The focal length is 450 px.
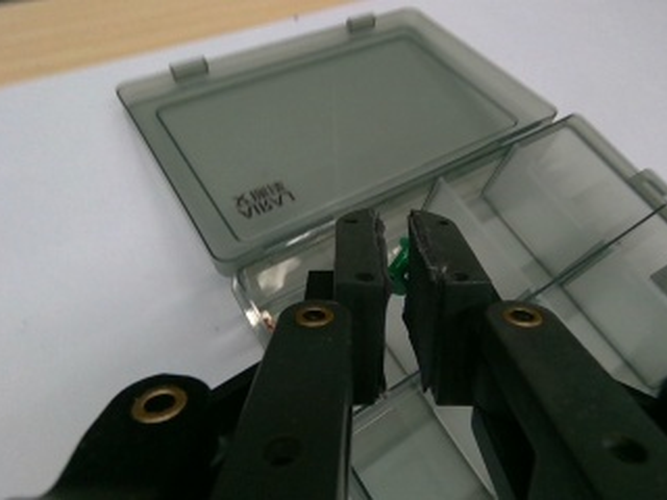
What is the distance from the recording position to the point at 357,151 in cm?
24.6

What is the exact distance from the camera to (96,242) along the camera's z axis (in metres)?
0.209

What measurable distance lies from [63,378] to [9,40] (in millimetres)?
222

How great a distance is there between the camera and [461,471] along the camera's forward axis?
0.177m

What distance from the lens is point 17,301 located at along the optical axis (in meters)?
0.193

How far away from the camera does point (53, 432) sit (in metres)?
0.171

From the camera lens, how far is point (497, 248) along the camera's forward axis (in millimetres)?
183

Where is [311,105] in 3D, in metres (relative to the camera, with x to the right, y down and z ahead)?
(-0.012, -0.083, 0.260)

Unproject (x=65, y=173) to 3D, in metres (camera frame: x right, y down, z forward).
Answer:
(-0.128, -0.037, 0.225)

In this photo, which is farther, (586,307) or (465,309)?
(586,307)

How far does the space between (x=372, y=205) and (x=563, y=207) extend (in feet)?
0.299

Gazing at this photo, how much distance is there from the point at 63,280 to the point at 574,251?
0.229 m

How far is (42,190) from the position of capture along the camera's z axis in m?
0.219

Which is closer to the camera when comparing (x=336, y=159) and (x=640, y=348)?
(x=640, y=348)

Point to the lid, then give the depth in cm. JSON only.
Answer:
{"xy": [338, 134], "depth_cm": 25.1}

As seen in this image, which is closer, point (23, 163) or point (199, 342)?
point (199, 342)

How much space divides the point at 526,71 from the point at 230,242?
24.6 centimetres

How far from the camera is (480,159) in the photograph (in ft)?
0.702
